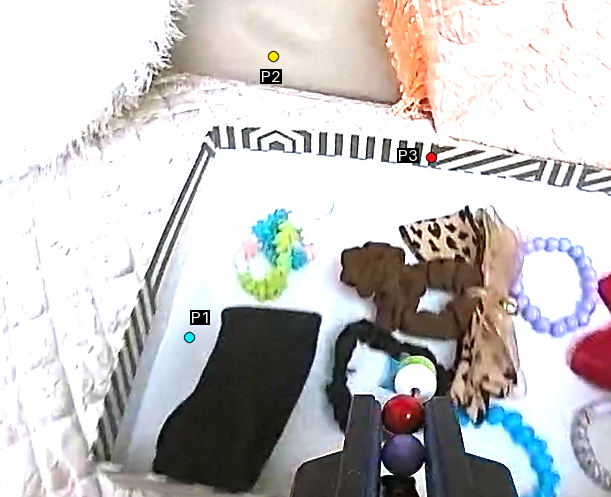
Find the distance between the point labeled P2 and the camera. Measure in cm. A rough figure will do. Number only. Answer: 48
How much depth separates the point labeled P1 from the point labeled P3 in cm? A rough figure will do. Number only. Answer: 5
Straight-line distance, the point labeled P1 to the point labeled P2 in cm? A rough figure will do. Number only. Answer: 28
